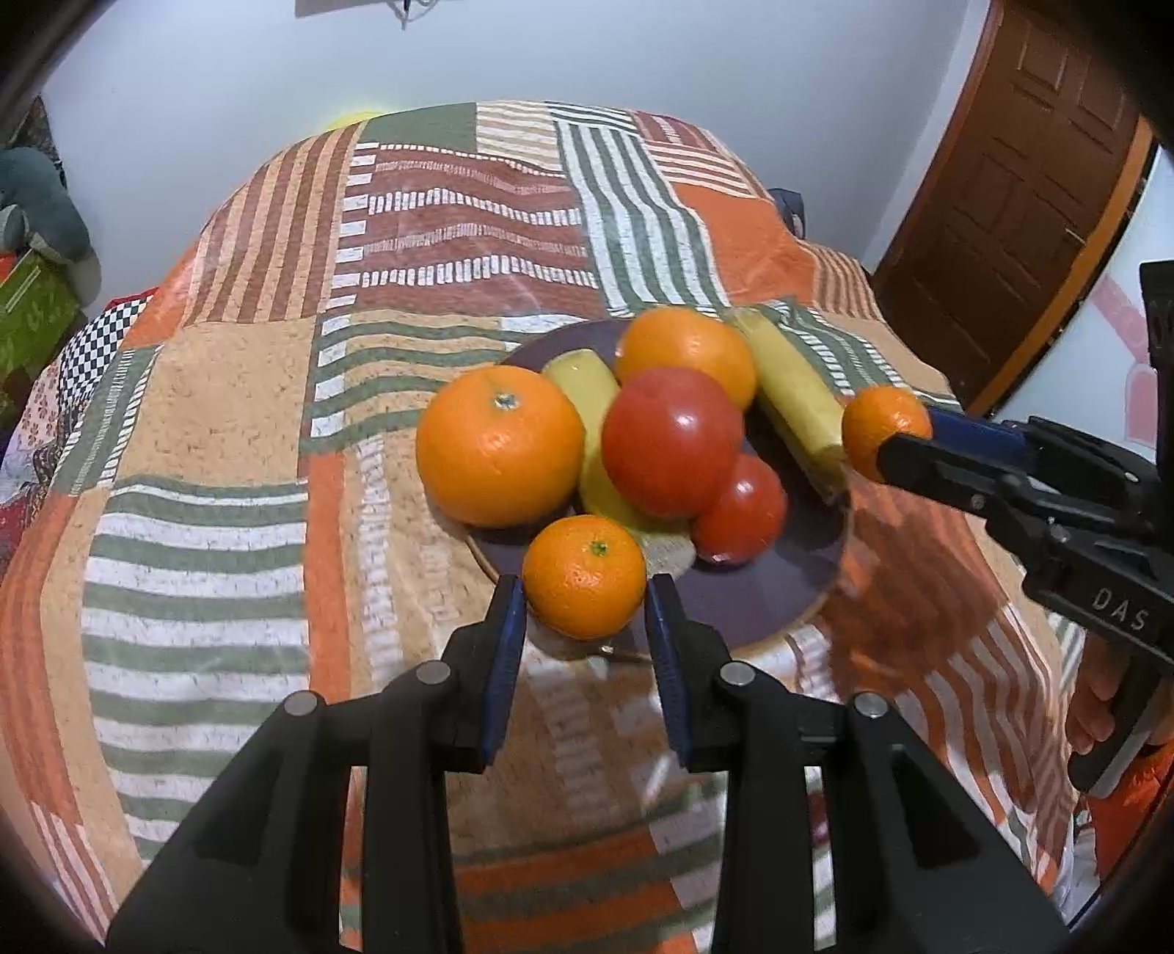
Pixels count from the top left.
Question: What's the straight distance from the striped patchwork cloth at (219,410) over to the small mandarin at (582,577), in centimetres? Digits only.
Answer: 22.9

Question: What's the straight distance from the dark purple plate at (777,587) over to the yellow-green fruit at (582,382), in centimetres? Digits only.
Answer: 12.5

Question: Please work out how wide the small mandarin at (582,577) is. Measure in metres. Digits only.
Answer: 0.033

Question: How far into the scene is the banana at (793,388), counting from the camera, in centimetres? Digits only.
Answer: 20.0

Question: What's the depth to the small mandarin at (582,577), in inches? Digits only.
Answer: 4.3

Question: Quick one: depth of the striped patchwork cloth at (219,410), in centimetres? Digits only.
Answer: 19.0

